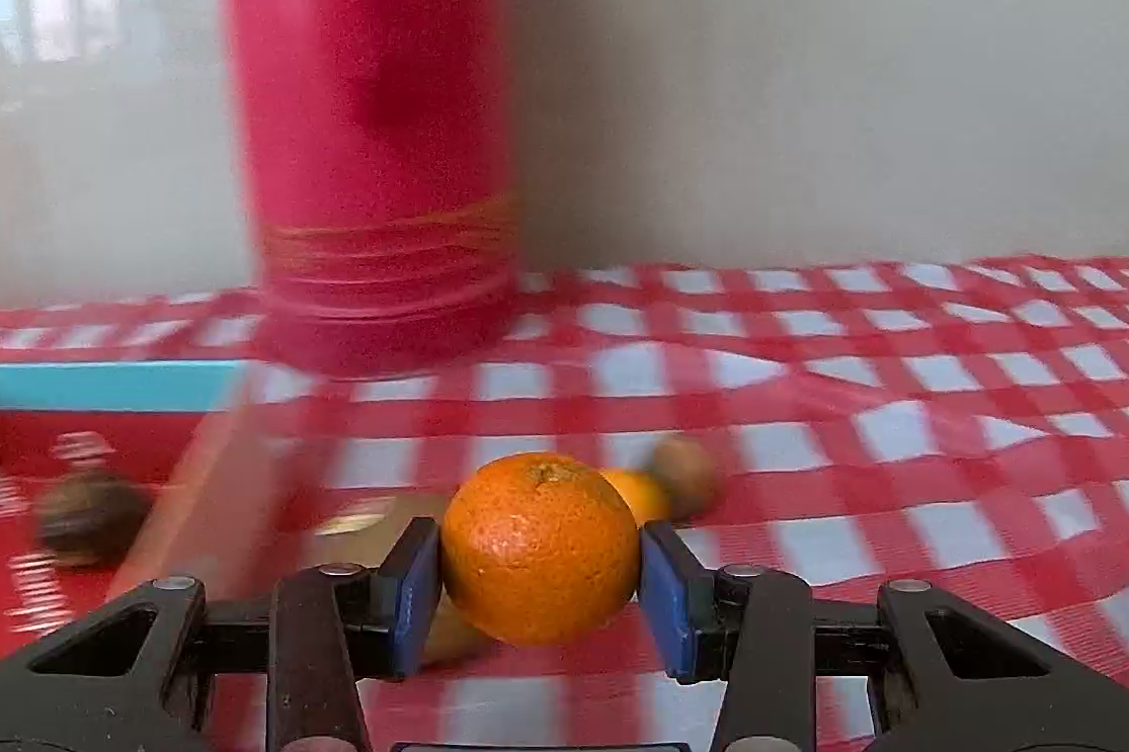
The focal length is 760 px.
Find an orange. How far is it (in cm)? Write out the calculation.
Pixel: (539, 539)
Edge pixels: (539, 453), (539, 644)
Size in the image = 644 - 453 = 191 px
True size ~ 3.4 cm
Depth = focal length * true size / size in the image = 760 * 3.4 / 191 = 13.5 cm
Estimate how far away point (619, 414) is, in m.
0.332
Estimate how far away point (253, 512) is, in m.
0.248
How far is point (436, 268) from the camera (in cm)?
35.4
